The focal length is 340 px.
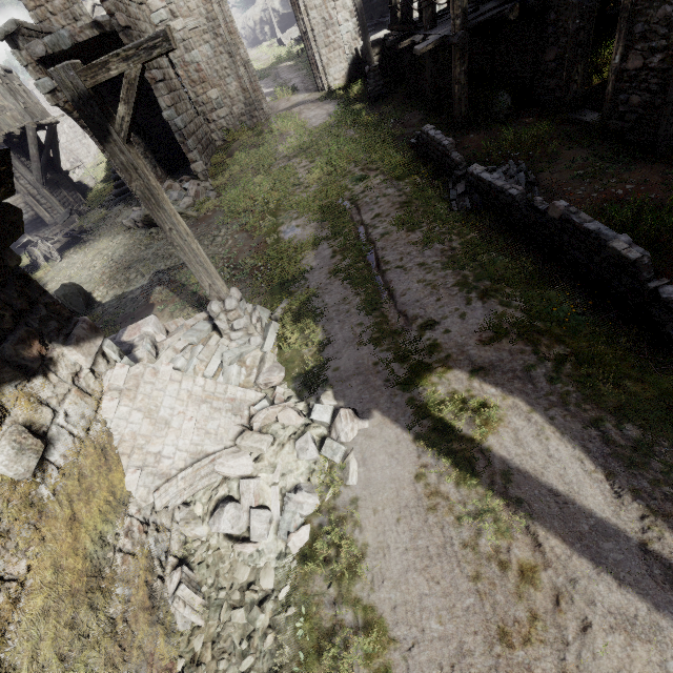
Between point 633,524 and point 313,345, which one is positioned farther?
point 313,345

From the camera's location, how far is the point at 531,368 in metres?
4.56

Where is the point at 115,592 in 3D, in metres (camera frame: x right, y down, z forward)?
(-2.27, 2.63, 3.45)

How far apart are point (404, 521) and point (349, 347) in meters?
2.88

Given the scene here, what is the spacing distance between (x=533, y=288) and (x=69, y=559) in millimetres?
6898

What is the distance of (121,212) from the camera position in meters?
17.8

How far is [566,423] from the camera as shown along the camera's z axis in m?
3.97

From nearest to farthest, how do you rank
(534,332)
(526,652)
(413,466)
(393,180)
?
1. (526,652)
2. (413,466)
3. (534,332)
4. (393,180)

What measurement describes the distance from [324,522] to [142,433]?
2646mm

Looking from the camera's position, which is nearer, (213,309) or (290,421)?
(290,421)

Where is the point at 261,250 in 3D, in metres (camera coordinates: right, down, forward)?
(-2.11, -2.40, 9.43)

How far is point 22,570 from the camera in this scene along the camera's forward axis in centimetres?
279

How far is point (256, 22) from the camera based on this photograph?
4638 centimetres

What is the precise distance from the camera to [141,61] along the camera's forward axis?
4.03m

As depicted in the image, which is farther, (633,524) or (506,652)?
(633,524)

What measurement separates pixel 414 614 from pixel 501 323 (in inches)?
154

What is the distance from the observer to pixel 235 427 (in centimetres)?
521

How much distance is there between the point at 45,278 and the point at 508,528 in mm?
19665

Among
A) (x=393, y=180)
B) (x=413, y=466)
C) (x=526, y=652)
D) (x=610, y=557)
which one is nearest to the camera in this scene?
(x=526, y=652)

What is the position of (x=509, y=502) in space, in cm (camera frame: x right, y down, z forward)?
(188, 180, 367)

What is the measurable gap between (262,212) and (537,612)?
11351mm

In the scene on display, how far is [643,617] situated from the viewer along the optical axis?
282cm

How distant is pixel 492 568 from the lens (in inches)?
131
